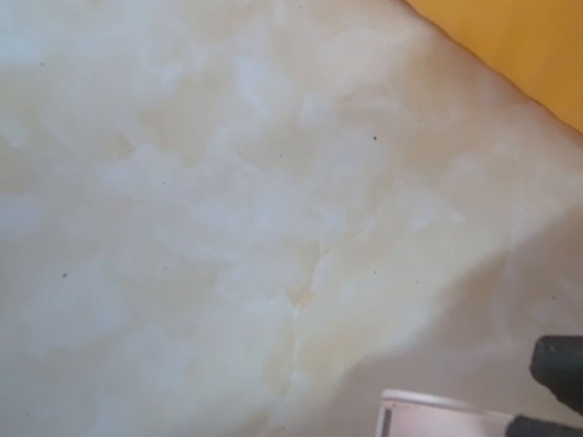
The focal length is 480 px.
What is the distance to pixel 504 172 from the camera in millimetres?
150

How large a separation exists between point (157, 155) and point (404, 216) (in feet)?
0.249

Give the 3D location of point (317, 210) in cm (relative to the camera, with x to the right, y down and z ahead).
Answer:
(0.9, -0.2, 14.9)

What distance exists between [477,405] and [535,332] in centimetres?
2.8

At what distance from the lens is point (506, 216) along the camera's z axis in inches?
5.68

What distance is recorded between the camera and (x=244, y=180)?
154 millimetres

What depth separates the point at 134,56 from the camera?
170mm

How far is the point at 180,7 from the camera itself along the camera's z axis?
0.578 ft

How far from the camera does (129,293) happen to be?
0.144 meters

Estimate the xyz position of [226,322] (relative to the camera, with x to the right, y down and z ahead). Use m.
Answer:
(-0.016, 0.027, 0.140)

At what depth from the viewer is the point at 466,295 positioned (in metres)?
0.137

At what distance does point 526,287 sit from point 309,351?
69 mm

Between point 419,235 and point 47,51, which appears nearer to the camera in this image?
point 419,235

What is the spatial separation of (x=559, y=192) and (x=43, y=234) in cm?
15.6

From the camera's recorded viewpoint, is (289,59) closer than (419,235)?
No

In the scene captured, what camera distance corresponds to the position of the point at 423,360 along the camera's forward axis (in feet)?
0.431

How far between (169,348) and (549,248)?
11.6cm

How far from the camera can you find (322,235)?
0.480ft

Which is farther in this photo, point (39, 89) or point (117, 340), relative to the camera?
point (39, 89)

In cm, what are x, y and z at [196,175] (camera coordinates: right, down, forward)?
(-2.6, -1.2, 15.5)

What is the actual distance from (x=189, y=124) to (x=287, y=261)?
0.052m
